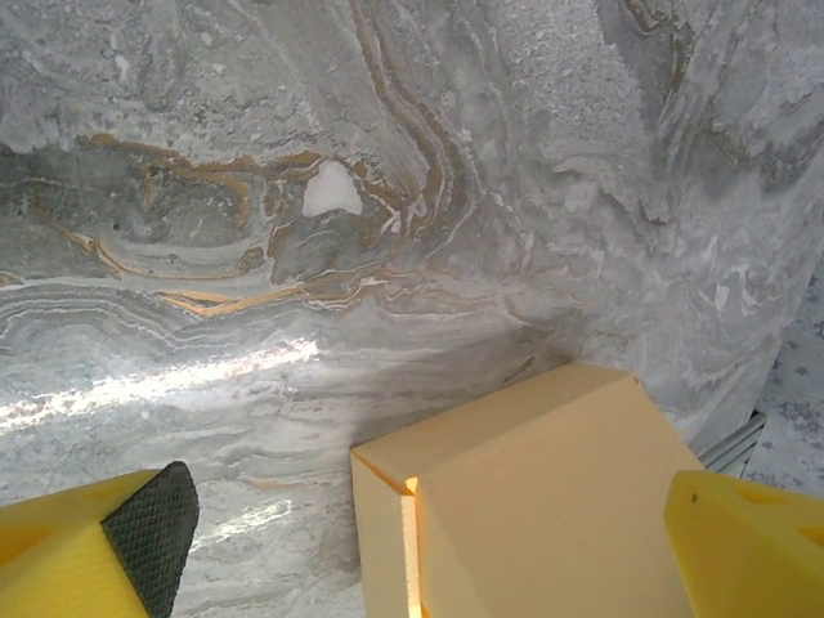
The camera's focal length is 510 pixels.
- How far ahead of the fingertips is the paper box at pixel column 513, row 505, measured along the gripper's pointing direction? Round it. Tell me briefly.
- Around 0.07 meters to go.
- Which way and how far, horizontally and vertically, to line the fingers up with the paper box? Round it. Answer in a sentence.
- Slide 0.03 meters to the right and 0.08 meters down.
